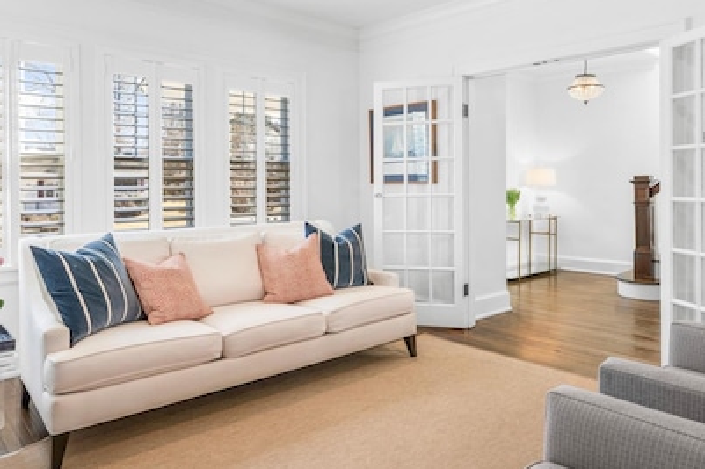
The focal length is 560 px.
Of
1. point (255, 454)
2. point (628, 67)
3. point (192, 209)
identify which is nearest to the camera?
point (255, 454)

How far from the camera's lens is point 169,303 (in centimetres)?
296

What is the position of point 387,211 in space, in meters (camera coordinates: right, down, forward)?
(0.31, -0.21, 4.81)

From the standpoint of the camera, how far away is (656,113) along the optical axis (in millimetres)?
6536

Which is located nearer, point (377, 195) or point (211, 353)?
point (211, 353)

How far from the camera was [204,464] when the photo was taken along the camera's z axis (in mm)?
2429

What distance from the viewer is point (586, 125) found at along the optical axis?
280 inches

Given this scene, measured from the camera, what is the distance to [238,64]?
4308 mm

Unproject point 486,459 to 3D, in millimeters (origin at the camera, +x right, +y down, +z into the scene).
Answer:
(569, 943, 2457)

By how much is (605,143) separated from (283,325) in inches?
219

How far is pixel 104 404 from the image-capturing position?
250 centimetres

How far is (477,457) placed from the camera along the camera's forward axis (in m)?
2.47

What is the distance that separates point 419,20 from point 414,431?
3328mm

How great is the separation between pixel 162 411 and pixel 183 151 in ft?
6.22

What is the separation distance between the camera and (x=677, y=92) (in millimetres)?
3062

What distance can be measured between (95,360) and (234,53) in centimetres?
269

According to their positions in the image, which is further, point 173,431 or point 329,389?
point 329,389

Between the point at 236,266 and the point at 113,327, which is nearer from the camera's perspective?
the point at 113,327

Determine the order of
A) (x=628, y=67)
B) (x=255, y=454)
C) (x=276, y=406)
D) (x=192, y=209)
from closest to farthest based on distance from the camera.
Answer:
(x=255, y=454)
(x=276, y=406)
(x=192, y=209)
(x=628, y=67)

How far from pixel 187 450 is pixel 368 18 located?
370 cm

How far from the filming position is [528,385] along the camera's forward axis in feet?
10.7

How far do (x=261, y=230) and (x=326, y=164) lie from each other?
1.33 m

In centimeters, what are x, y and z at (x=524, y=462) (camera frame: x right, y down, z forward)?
(72, 94, 241)
